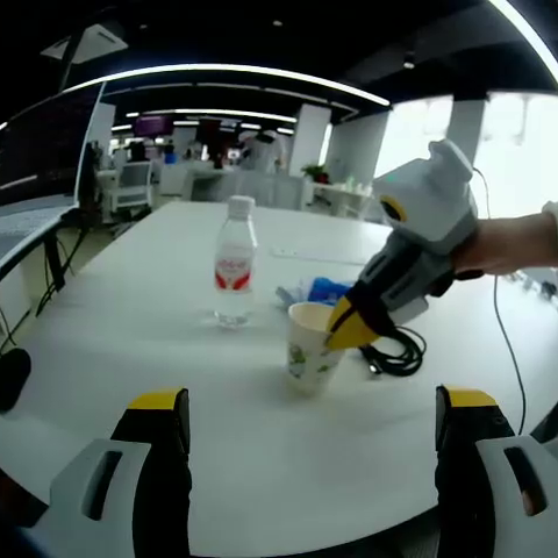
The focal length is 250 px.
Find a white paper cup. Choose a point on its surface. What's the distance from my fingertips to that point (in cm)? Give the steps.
Where the fingertips would meet: pixel (300, 380), depth: about 12.4 cm
White paper cup: pixel (310, 363), depth: about 23.6 cm
Forward = object depth - fingertip depth = 23.6 - 12.4 = 11.2 cm
Right of the fingertips: about 0.8 cm
Down from the fingertips: about 2.6 cm
Total distance = sqrt(forward^2 + right^2 + down^2) = sqrt(11.2^2 + 0.8^2 + 2.6^2) = 11.5 cm
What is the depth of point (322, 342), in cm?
22.5
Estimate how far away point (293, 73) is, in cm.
309.1
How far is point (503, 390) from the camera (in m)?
0.292
